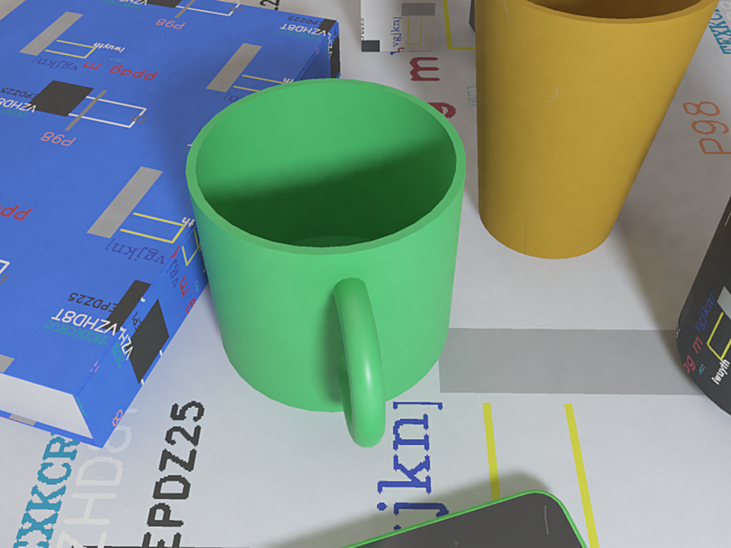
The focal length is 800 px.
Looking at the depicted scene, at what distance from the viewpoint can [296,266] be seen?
9.07 inches

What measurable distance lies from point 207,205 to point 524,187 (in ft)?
0.421

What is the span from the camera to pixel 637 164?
1.001ft

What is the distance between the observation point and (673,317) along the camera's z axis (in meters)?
0.313

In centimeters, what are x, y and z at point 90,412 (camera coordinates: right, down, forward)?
(-9.0, 4.5, 26.1)

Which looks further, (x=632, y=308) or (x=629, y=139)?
(x=632, y=308)

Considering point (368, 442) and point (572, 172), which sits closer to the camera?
point (368, 442)

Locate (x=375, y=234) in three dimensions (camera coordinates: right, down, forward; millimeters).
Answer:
(4, -17, 335)

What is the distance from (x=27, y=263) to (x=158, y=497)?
3.88 inches

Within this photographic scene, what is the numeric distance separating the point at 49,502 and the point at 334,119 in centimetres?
16.4

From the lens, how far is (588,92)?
26.5cm

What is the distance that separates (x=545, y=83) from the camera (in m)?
0.267

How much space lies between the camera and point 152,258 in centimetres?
29.2

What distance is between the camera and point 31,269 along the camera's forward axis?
28.8cm

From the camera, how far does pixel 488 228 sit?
345mm

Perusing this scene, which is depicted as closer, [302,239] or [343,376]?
[343,376]

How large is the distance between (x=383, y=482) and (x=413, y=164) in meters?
0.114
